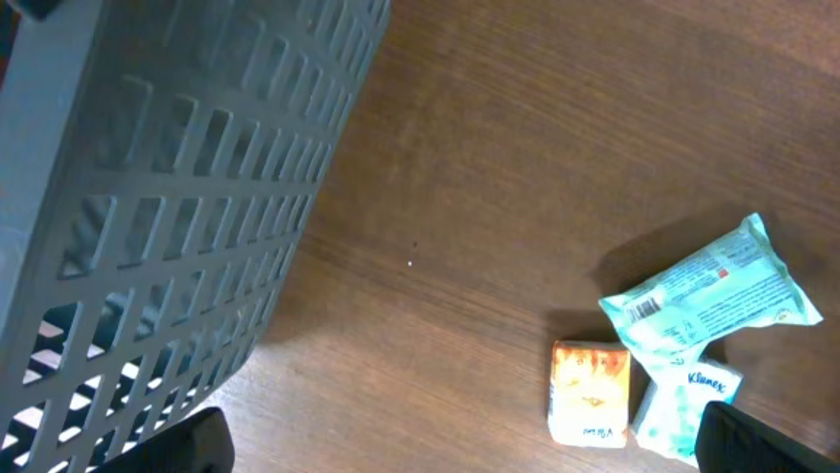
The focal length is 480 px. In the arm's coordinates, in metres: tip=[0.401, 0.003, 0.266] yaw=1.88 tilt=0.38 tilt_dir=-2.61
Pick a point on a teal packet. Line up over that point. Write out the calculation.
Teal packet: pixel (726, 291)
Where the gripper would land: (498, 278)
Offset right in the image ≈ 0.156 m
Offset up in the image ≈ -0.001 m
Image right, in the arm's axes = (cos(yaw), sin(yaw)) = (cos(1.88), sin(1.88)) = (-0.304, 0.953)
Image up, in the arm's axes = (-sin(yaw), cos(yaw)) = (-0.953, -0.304)
Move = offset right * image right + offset up * image up = 0.156 * (-0.304, 0.953) + (-0.001) * (-0.953, -0.304) = (-0.046, 0.149) m
New position = tip + move = (0.401, 0.003) + (-0.046, 0.149) = (0.355, 0.152) m
Length of the move = sqrt((-0.046)^2 + 0.149^2) = 0.156 m
Lined up before moving (within 0.02 m)? 0.156 >= 0.02, so no
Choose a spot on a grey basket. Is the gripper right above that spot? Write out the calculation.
Grey basket: pixel (177, 101)
Where the gripper would land: (498, 278)
Offset right in the image ≈ -0.108 m
Offset up in the image ≈ 0.083 m
Image right, in the arm's axes = (cos(yaw), sin(yaw)) = (cos(1.88), sin(1.88)) = (-0.304, 0.953)
Image up, in the arm's axes = (-sin(yaw), cos(yaw)) = (-0.953, -0.304)
Move = offset right * image right + offset up * image up = -0.108 * (-0.304, 0.953) + 0.083 * (-0.953, -0.304) = (-0.046, -0.128) m
New position = tip + move = (0.401, 0.003) + (-0.046, -0.128) = (0.355, -0.125) m
Length of the move = sqrt((-0.046)^2 + (-0.128)^2) = 0.136 m
Lined up (within 0.02 m)? 0.136 >= 0.02, so no
